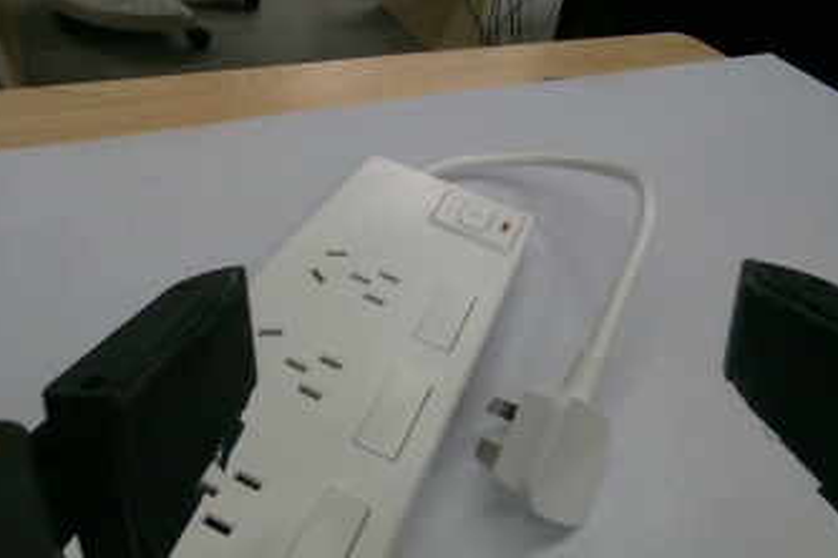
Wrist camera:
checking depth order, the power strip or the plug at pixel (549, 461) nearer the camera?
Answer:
the plug
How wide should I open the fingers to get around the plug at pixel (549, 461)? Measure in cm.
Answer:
4.2cm
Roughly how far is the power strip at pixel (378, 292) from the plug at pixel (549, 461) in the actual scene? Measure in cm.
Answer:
8.5cm
